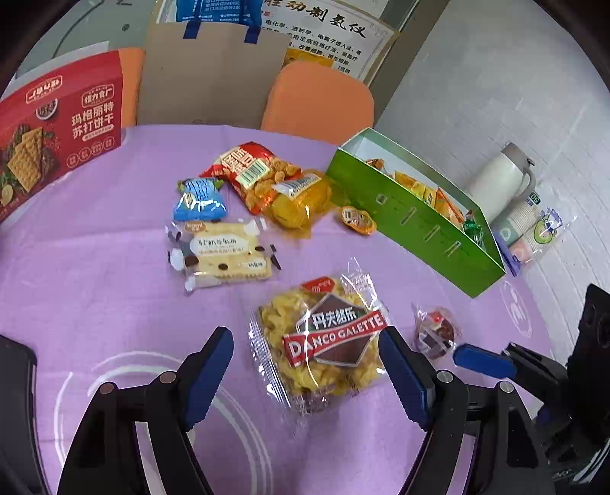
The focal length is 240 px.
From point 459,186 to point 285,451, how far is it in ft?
2.817

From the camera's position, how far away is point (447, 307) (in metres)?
0.249

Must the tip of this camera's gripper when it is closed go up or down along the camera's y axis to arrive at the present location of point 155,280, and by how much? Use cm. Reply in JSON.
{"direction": "up", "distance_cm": 2.5}

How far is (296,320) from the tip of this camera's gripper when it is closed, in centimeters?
1.0

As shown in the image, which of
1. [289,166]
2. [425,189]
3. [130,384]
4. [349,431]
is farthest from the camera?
[425,189]

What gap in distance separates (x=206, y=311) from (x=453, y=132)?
36.53 inches

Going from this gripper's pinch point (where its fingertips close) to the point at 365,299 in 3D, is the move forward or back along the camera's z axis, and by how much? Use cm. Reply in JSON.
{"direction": "forward", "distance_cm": 3.5}

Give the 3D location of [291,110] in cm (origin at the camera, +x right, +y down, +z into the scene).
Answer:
(-4.0, -43.2, 54.0)

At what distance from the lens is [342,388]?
129mm

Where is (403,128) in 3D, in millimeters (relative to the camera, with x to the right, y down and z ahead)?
(427, -609, 834)

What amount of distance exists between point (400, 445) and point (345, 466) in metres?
0.051

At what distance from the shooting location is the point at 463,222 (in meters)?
0.284

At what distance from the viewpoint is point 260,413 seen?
12.4 centimetres

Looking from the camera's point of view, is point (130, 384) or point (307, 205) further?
point (307, 205)

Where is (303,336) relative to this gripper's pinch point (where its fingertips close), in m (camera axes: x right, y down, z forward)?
(-0.001, 0.005, 0.002)

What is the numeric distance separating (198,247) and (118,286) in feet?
0.234

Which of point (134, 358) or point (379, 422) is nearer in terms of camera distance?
point (134, 358)

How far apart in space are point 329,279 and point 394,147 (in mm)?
350

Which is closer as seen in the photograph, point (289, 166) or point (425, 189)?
point (289, 166)

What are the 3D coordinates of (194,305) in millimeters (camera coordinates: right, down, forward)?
(-78, 26, 150)

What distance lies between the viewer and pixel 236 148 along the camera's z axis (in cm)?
22.3

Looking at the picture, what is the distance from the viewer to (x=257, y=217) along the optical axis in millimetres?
221

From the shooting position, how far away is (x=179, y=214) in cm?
17.4

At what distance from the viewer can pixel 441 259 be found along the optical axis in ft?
0.880

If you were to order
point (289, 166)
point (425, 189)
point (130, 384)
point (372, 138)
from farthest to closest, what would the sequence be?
point (372, 138) → point (425, 189) → point (289, 166) → point (130, 384)

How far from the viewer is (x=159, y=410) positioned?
5.2cm

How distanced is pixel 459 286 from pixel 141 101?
863 mm
